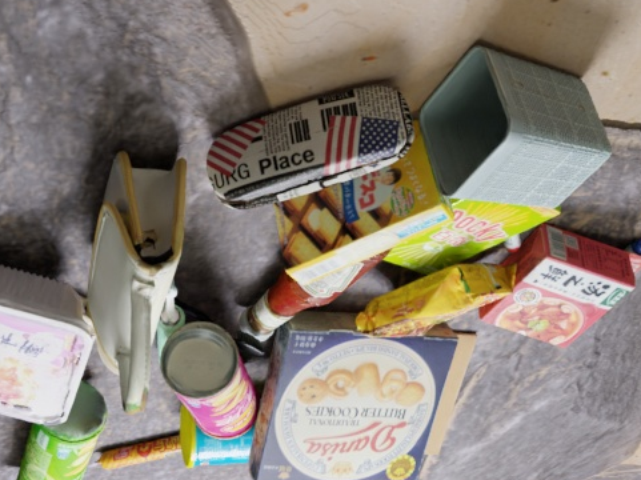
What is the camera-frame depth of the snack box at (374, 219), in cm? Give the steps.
Edges: (283, 256), (432, 173)
Physical size across the line of sight ≈ 13.7 cm
Size in the image = √((432 − 283)² + (256 − 173)²) = 171 px
Focal length ≈ 1220 px
Distance = focal length × physical size / size in the image = 1220 × 13.7 / 171 = 97.7 cm
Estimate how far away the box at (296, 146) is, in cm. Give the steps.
Edges: (208, 178), (410, 115)
Physical size across the line of sight ≈ 16.1 cm
Size in the image = √((410 − 208)² + (178 − 115)²) = 212 px
Distance = focal length × physical size / size in the image = 1220 × 16.1 / 212 = 92.7 cm
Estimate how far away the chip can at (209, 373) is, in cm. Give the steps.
Edges: (177, 329), (248, 429)
Physical size across the line of sight ≈ 11.5 cm
Size in the image = √((248 − 177)² + (429 − 329)²) = 123 px
Distance = focal length × physical size / size in the image = 1220 × 11.5 / 123 = 114.1 cm
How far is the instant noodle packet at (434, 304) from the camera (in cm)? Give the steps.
Edges: (361, 332), (512, 265)
Physical size across the line of sight ≈ 15.3 cm
Size in the image = √((512 − 361)² + (332 − 265)²) = 165 px
Distance = focal length × physical size / size in the image = 1220 × 15.3 / 165 = 113.1 cm
